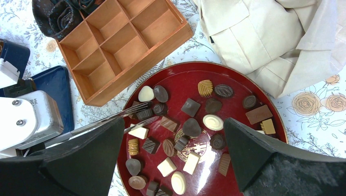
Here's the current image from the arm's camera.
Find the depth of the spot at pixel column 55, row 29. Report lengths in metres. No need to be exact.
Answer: Roughly 0.41 m.
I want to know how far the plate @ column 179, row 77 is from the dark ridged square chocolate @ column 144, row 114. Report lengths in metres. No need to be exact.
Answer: 0.10 m or so.
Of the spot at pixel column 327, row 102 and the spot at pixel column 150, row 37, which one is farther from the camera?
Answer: It's the spot at pixel column 150, row 37.
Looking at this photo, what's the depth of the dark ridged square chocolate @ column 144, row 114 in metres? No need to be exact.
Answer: Close to 0.34 m.
